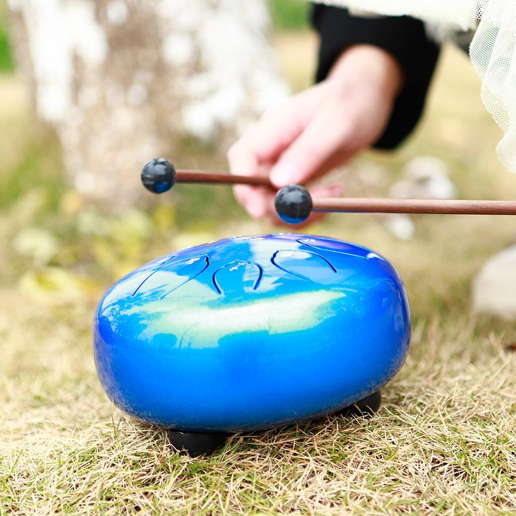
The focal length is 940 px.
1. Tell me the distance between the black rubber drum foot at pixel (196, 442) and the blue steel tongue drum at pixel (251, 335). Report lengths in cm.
~6.3 cm
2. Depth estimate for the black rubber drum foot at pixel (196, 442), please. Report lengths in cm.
~44.9 cm
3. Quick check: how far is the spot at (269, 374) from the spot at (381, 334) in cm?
~5.9 cm
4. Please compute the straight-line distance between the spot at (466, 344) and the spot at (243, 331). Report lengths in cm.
~19.2 cm
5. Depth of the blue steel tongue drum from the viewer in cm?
~42.6 cm
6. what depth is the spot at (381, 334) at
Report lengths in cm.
~44.6 cm
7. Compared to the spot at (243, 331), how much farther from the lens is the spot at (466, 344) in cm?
~13.8 cm
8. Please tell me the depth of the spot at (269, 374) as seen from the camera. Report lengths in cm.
~42.7 cm
